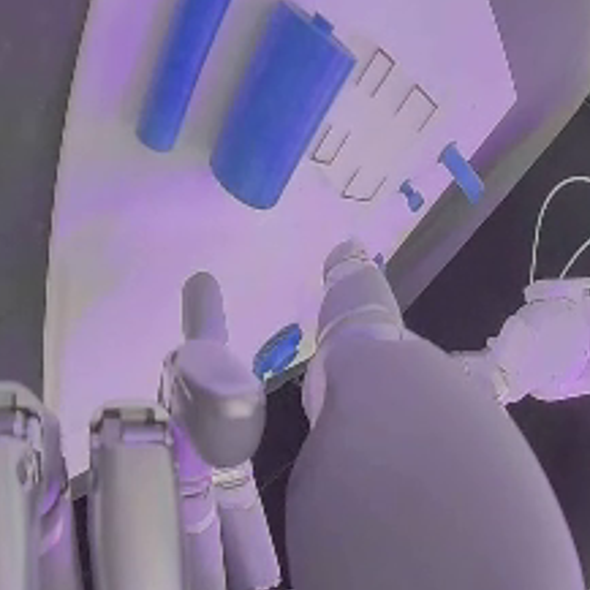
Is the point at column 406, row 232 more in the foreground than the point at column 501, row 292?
Yes

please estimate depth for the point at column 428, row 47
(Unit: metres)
Approximately 0.196 meters

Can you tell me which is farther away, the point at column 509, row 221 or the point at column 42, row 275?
The point at column 509, row 221

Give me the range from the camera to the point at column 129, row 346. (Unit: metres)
Approximately 0.208 meters

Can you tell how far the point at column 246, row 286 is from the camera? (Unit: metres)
Approximately 0.261 meters

